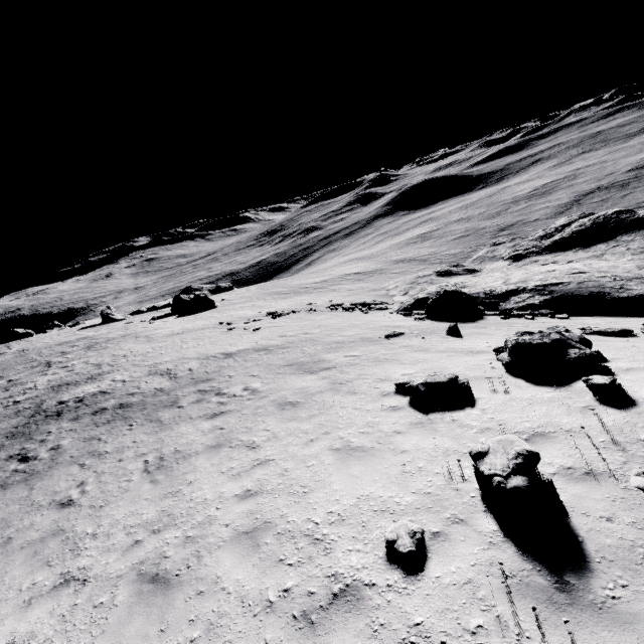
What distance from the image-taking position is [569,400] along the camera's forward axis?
6.57 metres

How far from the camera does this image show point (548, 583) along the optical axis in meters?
3.49

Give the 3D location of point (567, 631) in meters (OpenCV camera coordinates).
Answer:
(2.35, 2.97, 3.09)

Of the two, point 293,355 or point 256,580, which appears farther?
point 293,355

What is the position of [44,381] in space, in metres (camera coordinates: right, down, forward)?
(-18.94, 4.09, 22.00)

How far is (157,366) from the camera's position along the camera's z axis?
19047 millimetres

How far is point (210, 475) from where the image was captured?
8.08 metres

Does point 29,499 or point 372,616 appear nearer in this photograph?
point 372,616

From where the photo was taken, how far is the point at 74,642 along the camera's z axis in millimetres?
4801

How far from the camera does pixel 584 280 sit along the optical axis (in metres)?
21.1

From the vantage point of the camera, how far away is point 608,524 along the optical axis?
12.9 ft

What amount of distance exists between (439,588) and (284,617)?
1927 millimetres

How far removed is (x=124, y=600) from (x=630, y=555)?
7.07 meters

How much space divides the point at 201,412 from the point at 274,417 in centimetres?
351

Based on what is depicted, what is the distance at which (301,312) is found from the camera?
102 feet

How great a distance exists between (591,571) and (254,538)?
15.1 ft

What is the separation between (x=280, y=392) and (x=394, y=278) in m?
36.1

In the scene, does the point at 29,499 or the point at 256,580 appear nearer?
the point at 256,580

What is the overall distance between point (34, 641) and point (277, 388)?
26.7 feet

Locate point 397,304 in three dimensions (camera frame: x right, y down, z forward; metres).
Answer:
(7.28, -1.69, 30.88)

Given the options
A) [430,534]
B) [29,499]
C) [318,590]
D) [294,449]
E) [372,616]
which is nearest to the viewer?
[372,616]

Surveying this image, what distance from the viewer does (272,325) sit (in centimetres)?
2512

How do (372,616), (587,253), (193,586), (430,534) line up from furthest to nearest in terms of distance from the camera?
(587,253), (193,586), (430,534), (372,616)
